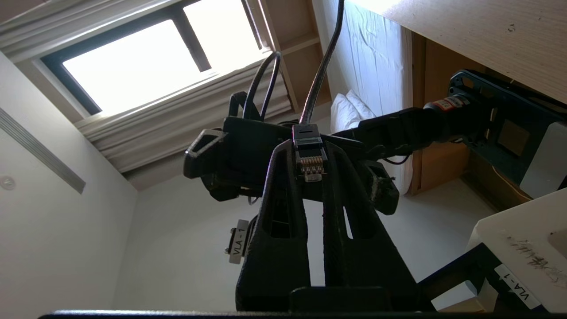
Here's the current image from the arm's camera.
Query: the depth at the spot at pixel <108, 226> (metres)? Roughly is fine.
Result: 2.3
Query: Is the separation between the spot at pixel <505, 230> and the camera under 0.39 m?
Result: yes
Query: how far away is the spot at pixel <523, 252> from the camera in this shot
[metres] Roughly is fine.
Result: 0.2
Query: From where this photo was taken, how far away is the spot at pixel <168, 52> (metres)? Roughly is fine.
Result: 2.4
